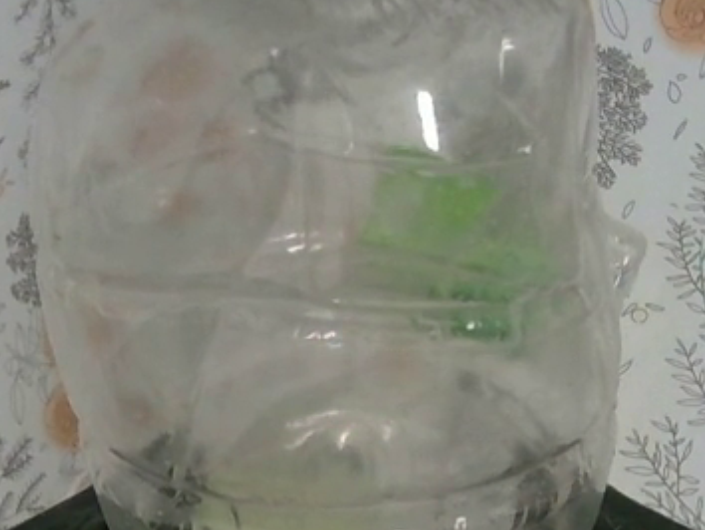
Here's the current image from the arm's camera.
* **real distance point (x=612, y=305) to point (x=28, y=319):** 28 centimeters.
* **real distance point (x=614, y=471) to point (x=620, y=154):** 13 centimeters.
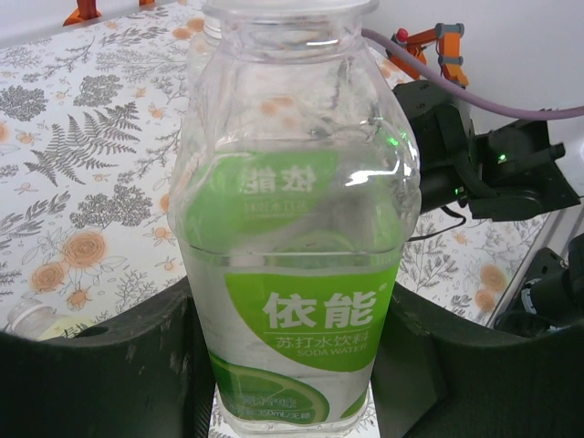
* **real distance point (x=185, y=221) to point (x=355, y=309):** 4 centimeters.
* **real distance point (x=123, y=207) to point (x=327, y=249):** 39 centimeters.
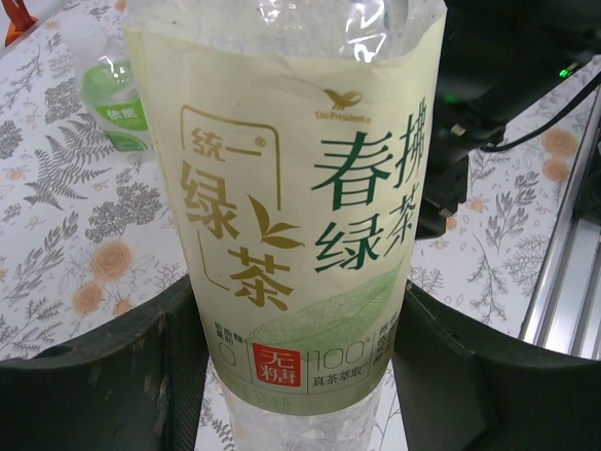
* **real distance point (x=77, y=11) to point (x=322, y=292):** 66 centimeters.
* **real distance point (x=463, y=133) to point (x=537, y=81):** 5 centimeters.
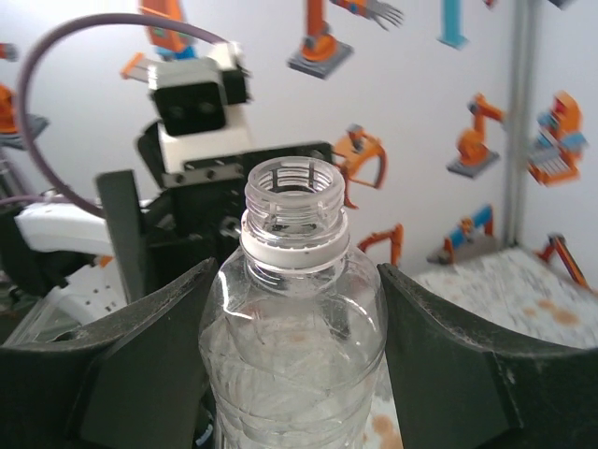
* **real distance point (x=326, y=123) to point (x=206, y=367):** 67 centimeters.
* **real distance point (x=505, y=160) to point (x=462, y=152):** 11 centimeters.
